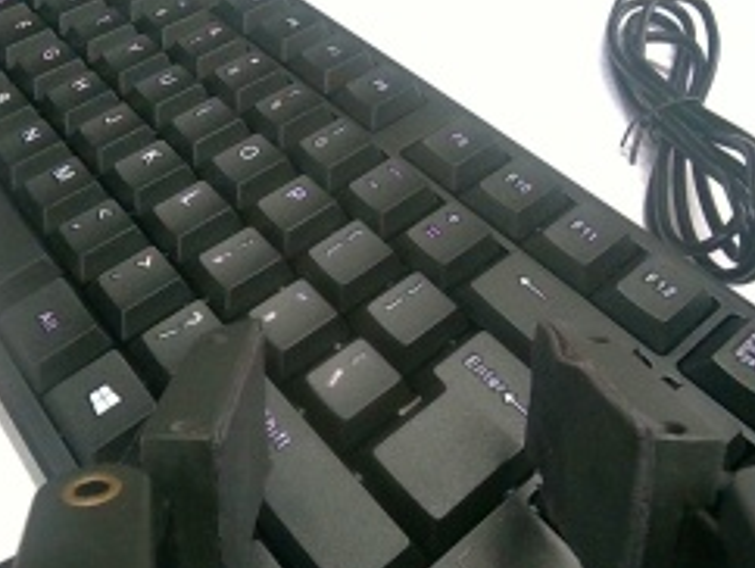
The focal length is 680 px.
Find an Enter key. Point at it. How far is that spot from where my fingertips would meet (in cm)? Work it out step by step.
Where the fingertips would meet: at (392, 375), depth ≈ 11.2 cm
Enter key: at (447, 463), depth ≈ 11.6 cm
Forward = object depth − fingertip depth = 11.6 − 11.2 = 0.4 cm
Right of the fingertips ≈ 1.0 cm
Down from the fingertips ≈ 1.5 cm
Total distance = √(forward² + right² + down²) = √(0.4² + 1.0² + 1.5²) = 1.8 cm
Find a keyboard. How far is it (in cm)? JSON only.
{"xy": [163, 163], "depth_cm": 16.1}
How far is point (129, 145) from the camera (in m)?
0.166
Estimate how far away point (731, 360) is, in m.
0.124
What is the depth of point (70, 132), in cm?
17.2
